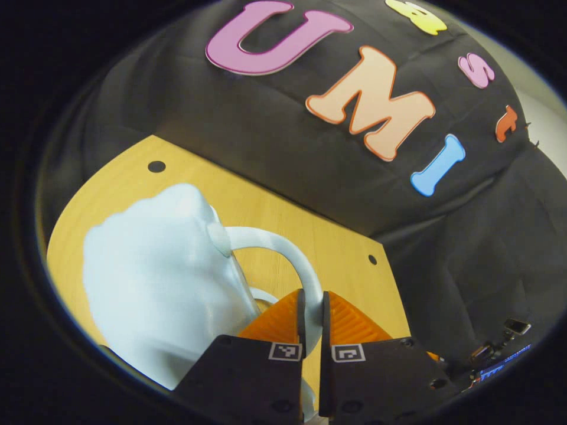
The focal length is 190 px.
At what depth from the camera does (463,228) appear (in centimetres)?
57.8

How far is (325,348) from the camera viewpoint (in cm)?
6.5

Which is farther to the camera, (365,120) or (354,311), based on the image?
(365,120)

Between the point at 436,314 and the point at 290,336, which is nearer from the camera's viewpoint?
the point at 290,336

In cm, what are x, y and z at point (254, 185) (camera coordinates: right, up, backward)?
(-9.6, 9.9, -59.8)

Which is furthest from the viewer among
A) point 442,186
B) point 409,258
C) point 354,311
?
point 409,258

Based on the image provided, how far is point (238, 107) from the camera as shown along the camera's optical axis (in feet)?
1.30

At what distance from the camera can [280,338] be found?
0.08m

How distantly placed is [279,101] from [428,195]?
610mm

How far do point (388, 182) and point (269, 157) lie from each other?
38.1 centimetres

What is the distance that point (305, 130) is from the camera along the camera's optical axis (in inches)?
17.41

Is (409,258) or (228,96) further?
(409,258)

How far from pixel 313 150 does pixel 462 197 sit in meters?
0.68

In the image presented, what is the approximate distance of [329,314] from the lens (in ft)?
0.33

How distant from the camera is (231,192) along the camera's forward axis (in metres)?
0.53

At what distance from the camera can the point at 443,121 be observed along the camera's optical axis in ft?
1.15

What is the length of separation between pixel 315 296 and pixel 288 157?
455 mm

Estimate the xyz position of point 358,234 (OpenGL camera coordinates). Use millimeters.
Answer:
(297, -101, -701)

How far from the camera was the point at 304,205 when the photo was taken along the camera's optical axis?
627 mm

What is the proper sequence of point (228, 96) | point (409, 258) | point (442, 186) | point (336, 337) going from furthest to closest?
point (409, 258) → point (442, 186) → point (228, 96) → point (336, 337)

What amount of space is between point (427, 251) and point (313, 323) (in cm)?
87.5

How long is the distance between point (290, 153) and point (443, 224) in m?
0.74

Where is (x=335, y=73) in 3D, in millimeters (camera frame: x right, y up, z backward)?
(98, 364, -308)
